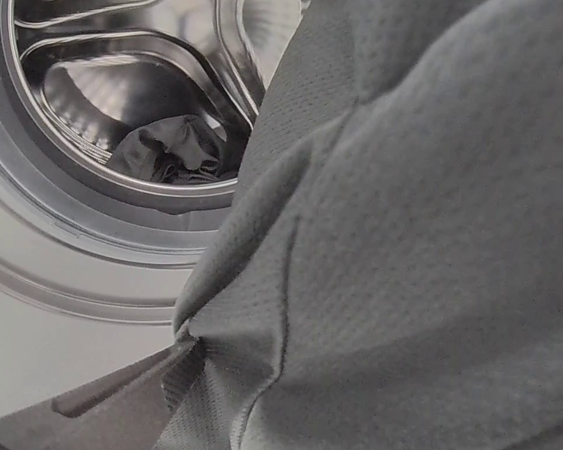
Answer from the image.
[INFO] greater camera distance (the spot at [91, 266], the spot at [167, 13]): spot at [167, 13]
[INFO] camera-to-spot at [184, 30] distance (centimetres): 36.2
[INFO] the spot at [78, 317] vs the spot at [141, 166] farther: spot at [141, 166]
